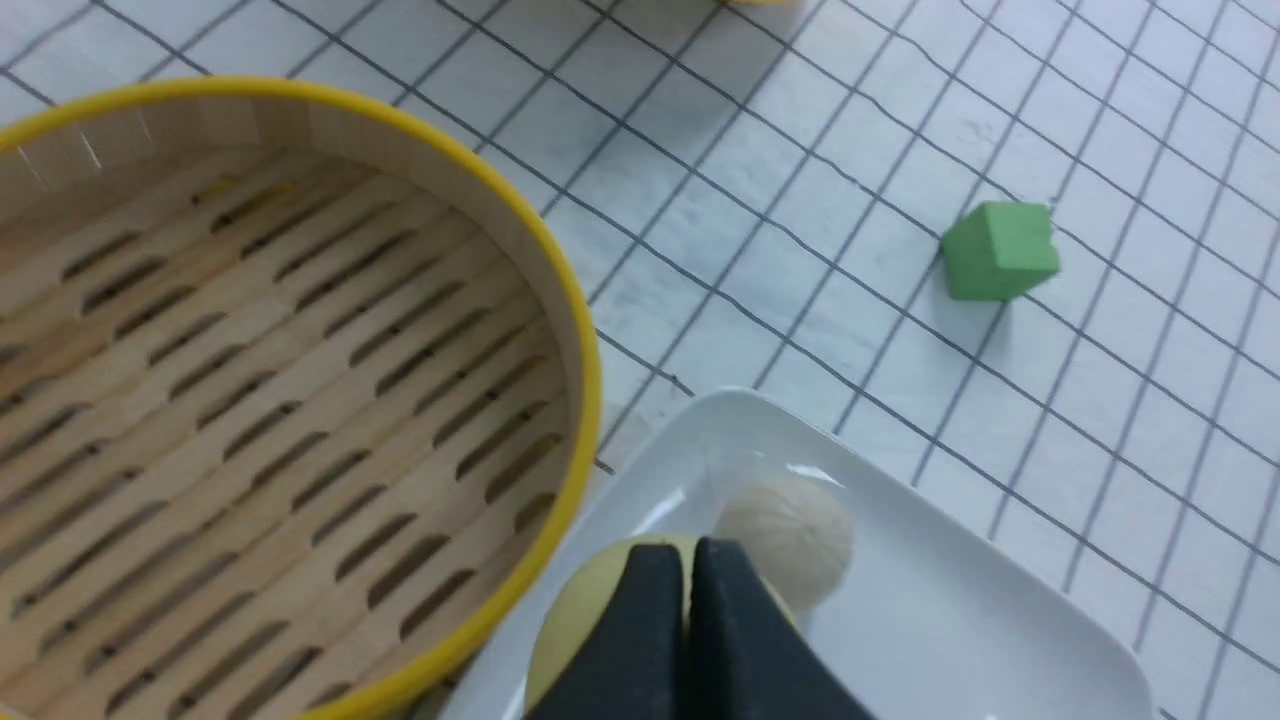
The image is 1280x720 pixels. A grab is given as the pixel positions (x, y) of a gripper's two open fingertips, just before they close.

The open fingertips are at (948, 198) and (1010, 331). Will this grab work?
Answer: Yes

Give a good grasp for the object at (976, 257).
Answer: [[916, 222], [1056, 295]]

